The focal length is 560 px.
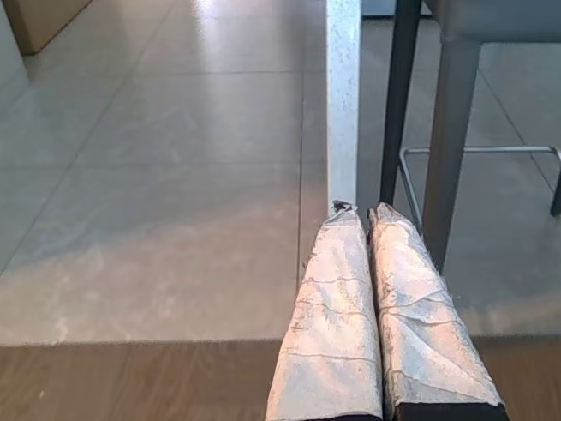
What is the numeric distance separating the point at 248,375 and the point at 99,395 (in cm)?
24.4

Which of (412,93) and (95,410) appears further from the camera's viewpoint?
(412,93)

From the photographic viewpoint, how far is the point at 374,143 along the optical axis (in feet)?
5.01

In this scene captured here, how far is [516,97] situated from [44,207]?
1412 mm

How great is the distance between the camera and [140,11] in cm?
262.9

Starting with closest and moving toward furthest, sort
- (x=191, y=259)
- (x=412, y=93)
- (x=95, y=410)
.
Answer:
(x=95, y=410) → (x=191, y=259) → (x=412, y=93)

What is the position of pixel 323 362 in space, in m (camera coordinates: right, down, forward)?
(0.007, 0.026, 0.091)

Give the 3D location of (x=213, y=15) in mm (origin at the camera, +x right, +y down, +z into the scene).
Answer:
(-283, -852, 2525)

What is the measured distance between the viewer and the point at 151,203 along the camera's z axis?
4.413ft

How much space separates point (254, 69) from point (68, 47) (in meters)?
0.79

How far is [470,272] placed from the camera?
1088 mm

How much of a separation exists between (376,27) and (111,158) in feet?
4.31

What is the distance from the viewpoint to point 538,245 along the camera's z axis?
1141 millimetres

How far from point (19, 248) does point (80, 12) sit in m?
1.73

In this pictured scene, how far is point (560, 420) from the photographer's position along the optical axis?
80.4cm

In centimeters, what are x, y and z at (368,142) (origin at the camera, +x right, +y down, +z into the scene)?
(25.1, -18.7, 154.1)

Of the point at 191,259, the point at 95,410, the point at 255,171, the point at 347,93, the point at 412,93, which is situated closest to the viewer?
the point at 347,93

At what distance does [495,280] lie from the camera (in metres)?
1.06

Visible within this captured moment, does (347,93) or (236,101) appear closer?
(347,93)

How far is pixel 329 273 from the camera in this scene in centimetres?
11.4

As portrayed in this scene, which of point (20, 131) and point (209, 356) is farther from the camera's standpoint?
point (20, 131)

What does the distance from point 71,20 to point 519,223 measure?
2121 mm

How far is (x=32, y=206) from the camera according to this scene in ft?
4.47
